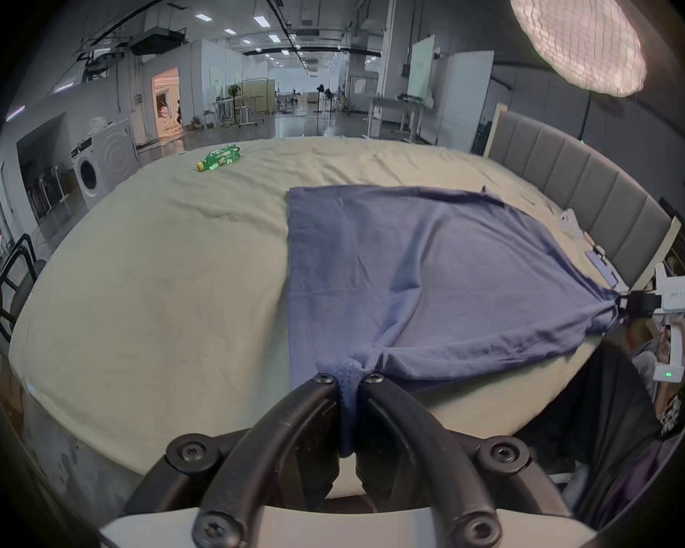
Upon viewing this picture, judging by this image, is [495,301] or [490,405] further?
[495,301]

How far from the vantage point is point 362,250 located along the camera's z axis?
30.5 cm

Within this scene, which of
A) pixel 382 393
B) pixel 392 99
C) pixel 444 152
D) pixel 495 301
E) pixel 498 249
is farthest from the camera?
pixel 392 99

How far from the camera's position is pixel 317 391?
80 mm

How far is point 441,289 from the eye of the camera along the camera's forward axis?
10.38 inches

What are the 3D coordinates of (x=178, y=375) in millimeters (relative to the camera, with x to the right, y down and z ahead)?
(-164, 102, 162)

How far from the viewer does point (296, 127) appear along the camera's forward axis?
3.72 metres

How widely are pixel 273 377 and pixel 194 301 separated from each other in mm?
139

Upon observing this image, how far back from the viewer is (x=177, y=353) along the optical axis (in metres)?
0.18

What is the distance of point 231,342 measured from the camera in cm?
19.7

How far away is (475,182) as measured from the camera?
0.63 metres

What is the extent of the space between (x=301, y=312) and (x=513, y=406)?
26.2 cm

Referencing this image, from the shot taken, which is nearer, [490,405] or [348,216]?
[490,405]

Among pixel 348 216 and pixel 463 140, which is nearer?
pixel 348 216

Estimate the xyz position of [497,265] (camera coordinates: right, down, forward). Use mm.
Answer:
(264, -13, 309)

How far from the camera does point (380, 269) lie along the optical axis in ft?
0.92

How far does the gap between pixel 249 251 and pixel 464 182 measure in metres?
0.67

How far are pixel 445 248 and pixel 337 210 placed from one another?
0.647 feet

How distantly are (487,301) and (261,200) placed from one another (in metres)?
0.43

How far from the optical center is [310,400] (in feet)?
0.24

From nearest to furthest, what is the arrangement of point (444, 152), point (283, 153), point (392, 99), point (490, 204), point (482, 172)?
1. point (490, 204)
2. point (283, 153)
3. point (482, 172)
4. point (444, 152)
5. point (392, 99)

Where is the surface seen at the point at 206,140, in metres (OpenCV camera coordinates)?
(-2.755, -2.657, 3.274)

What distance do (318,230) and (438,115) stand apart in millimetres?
4000
